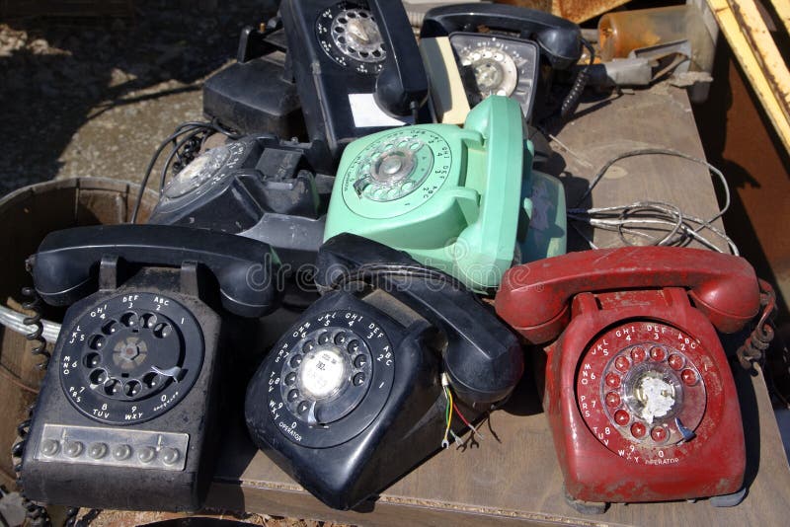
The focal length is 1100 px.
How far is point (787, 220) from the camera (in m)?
1.407
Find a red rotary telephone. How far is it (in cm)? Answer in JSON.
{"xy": [638, 369], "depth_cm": 87.9}
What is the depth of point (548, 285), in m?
0.876
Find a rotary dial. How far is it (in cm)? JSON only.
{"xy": [644, 390], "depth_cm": 87.0}
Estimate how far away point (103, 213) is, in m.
1.327
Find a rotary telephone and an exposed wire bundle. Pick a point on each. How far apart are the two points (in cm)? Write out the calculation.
Rotary telephone: pixel (137, 361), depth ≈ 90.5 cm
Exposed wire bundle: pixel (653, 213), depth ≈ 112.8 cm
Difference in the image plane ≈ 49.6 cm
Depth difference = 112.8 − 90.5 = 22.3 cm
Total distance = √(difference in the image plane² + depth difference²) = √(49.6² + 22.3²) = 54.4 cm
